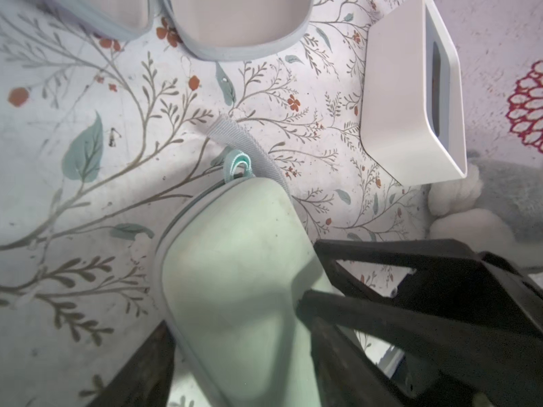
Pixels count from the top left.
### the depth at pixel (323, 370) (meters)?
0.083 meters from the camera.

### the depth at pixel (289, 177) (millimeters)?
178 millimeters.

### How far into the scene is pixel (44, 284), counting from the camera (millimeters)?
Close to 82 millimeters.

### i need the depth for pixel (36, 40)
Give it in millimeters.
I'd estimate 88 millimeters.

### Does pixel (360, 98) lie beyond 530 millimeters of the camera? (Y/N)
N

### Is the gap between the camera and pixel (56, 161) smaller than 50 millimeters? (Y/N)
N

